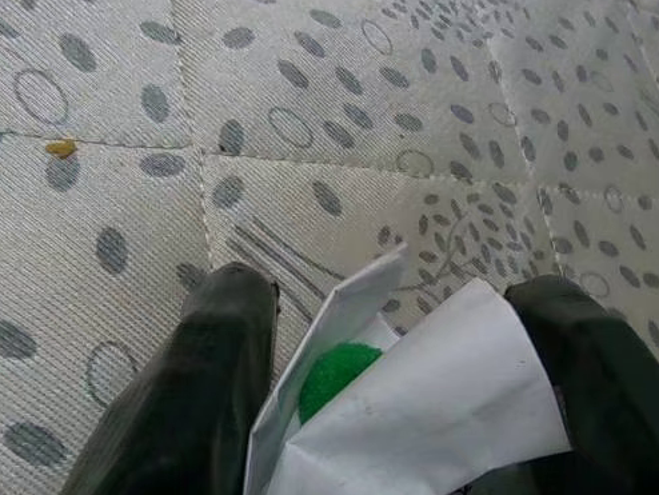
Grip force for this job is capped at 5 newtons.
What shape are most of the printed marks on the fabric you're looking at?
Most of them are ovals.
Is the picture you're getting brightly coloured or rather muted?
Rather muted.
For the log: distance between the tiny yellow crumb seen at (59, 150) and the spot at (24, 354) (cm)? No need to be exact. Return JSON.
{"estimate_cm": 4}
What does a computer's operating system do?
It manages the computer's hardware and lets other programs run on it.
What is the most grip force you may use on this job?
5 newtons.
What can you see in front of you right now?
I can see folded white paper, something green and fuzzy inside it, a small yellow bit, a patterned quilted fabric and my two dark gripper fingers.
